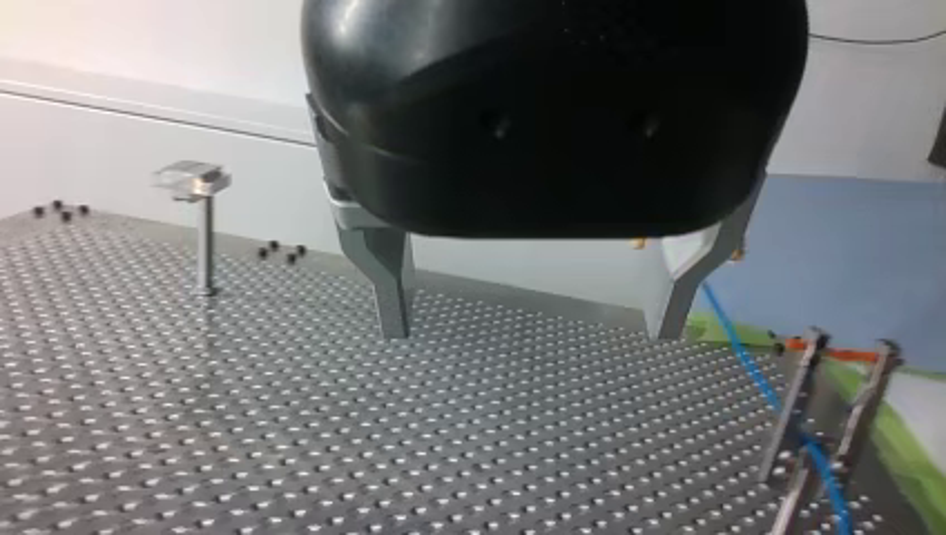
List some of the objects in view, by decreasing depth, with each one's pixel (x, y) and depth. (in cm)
1. green tape: [701, 326]; 68.8 cm
2. metal post: [206, 215]; 56.2 cm
3. metal bracket: [188, 181]; 51.5 cm
4. metal post: [802, 480]; 25.5 cm
5. metal post: [786, 435]; 24.9 cm
6. metal post: [869, 400]; 23.9 cm

